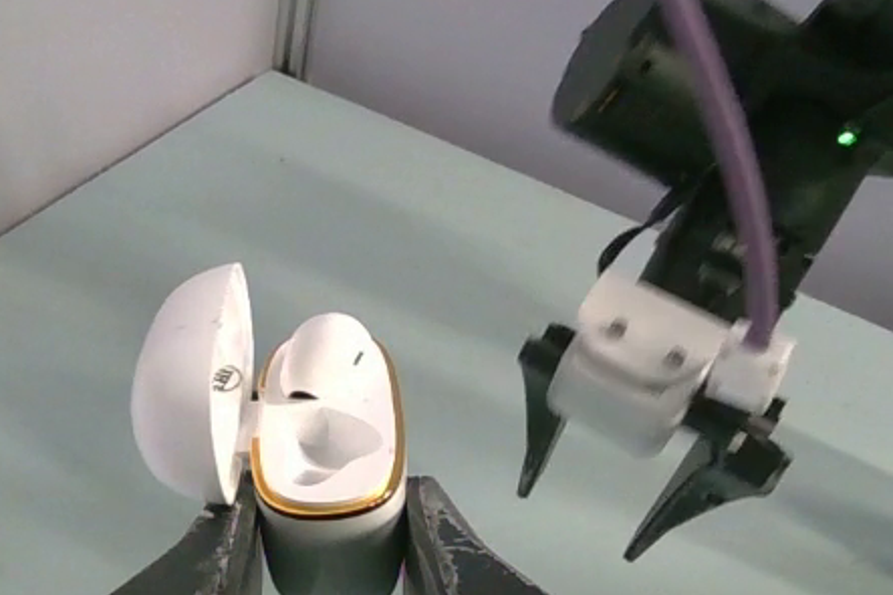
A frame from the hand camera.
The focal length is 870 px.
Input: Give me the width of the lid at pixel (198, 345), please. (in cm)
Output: It measures about 1.7 cm.
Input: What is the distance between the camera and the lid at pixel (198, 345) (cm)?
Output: Depth: 12.7 cm.
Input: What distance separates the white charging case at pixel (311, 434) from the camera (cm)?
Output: 13.1 cm from the camera.
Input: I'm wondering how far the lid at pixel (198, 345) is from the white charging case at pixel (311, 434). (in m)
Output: ~0.021 m
